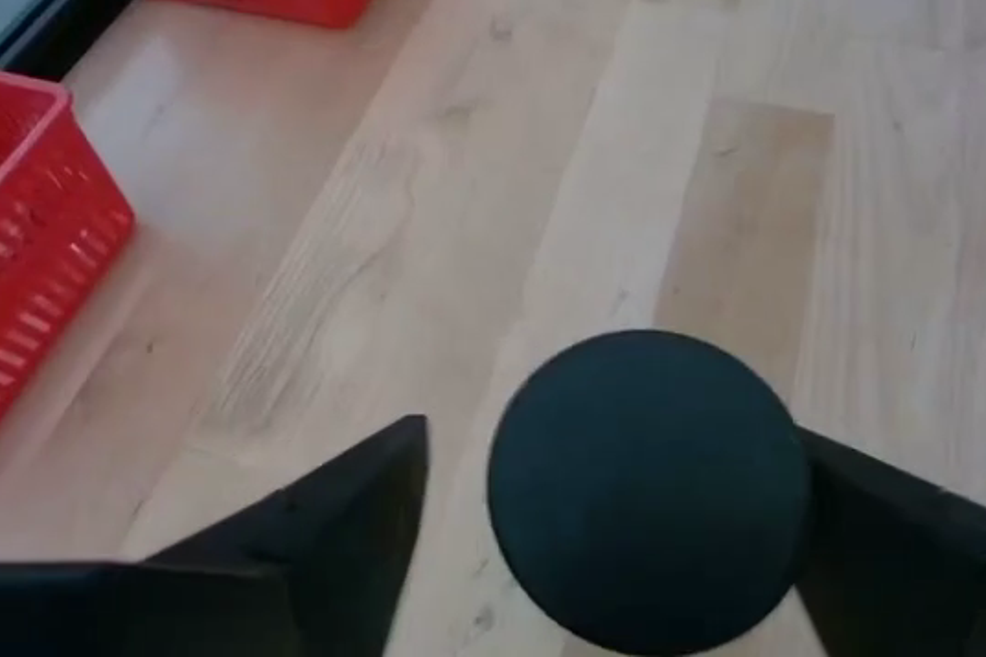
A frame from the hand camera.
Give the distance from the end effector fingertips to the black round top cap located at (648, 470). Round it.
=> 3 centimeters
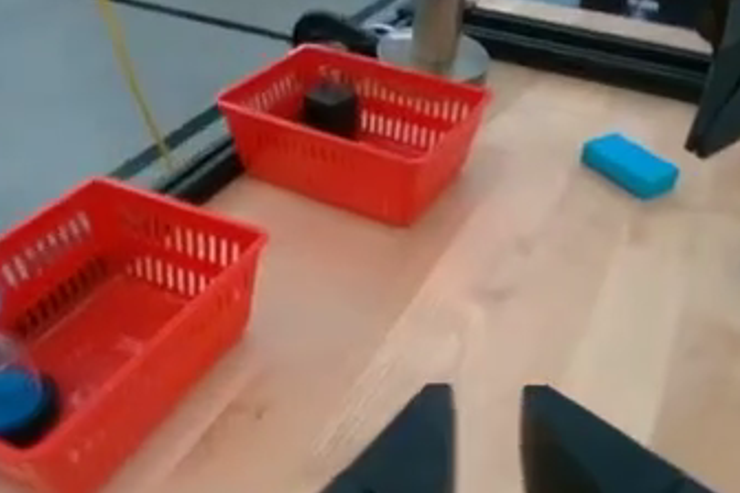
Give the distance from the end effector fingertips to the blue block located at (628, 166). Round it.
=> 42 centimeters
